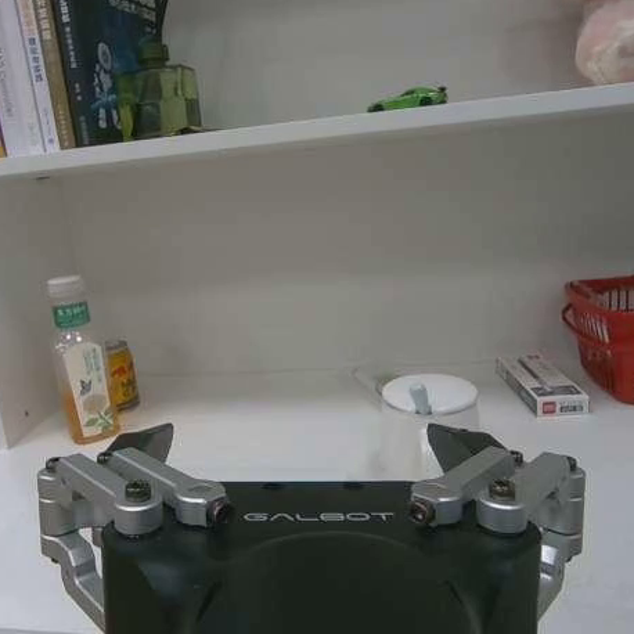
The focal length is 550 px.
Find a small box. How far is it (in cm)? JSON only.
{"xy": [543, 388], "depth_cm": 63.8}
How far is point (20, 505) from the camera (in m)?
0.549
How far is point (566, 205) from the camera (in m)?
0.725
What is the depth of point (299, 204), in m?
0.777
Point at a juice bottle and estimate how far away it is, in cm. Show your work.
Location: (79, 356)
Edge pixels: (63, 276), (95, 441)
Size in the image = sqrt((95 - 63)^2 + (441 - 276)^2) = 168 px
True size: about 20.5 cm
Depth = focal length * true size / size in the image = 550 * 20.5 / 168 = 67.1 cm
